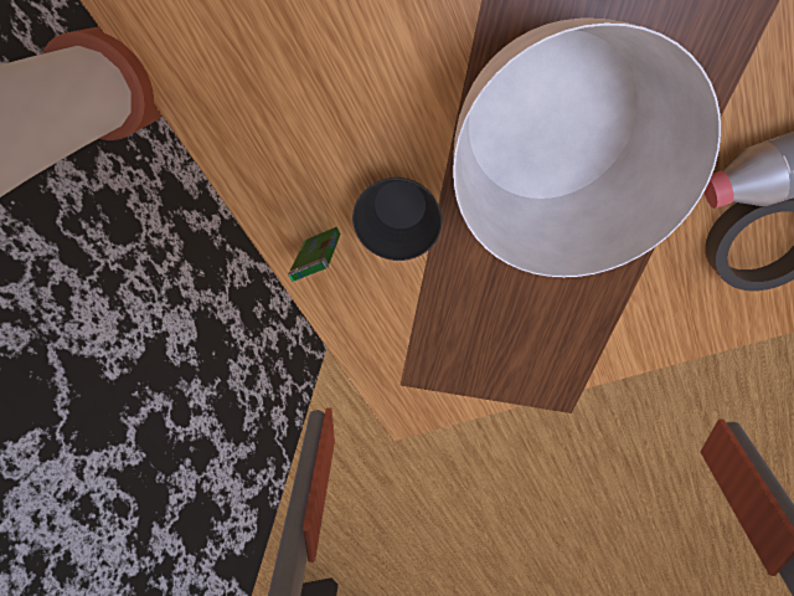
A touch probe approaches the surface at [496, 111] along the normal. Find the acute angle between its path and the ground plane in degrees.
90°

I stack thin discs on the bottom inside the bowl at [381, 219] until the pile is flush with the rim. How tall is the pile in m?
0.037 metres

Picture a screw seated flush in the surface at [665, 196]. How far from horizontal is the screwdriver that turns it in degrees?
3°

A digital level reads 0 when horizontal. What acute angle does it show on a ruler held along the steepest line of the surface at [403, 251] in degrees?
71°

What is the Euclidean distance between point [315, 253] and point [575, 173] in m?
0.256 metres

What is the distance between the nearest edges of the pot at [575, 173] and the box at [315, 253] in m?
0.144 metres

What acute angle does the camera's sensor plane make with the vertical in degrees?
56°

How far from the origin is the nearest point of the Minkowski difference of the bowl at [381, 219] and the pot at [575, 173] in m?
0.035 metres

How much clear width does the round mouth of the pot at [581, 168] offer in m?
0.173 metres

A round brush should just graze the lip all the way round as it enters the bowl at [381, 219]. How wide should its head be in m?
0.081 metres

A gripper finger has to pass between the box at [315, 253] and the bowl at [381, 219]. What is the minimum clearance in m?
0.030 metres

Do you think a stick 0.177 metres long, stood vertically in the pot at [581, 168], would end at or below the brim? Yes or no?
no

